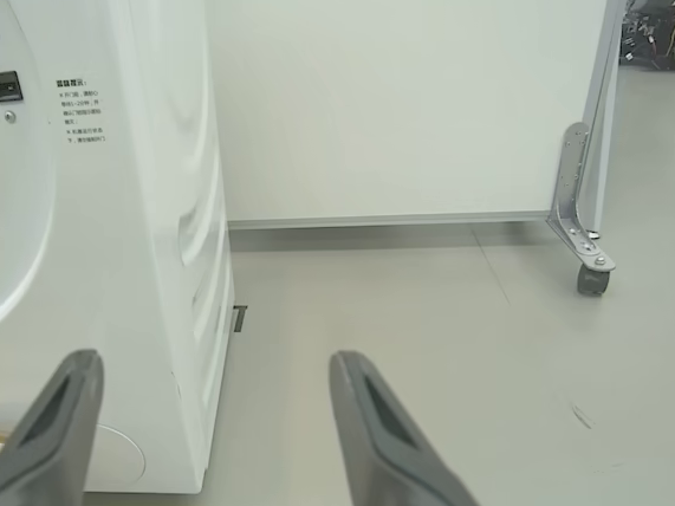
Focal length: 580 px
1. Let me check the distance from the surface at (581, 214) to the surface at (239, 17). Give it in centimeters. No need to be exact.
~70 cm.
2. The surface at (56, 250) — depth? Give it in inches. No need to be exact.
~18 in.
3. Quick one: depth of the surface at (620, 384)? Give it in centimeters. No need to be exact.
~89 cm.
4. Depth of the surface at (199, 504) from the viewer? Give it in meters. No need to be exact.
~0.63 m.
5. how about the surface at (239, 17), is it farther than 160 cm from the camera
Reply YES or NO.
NO.
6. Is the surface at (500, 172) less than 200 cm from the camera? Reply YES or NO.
YES.
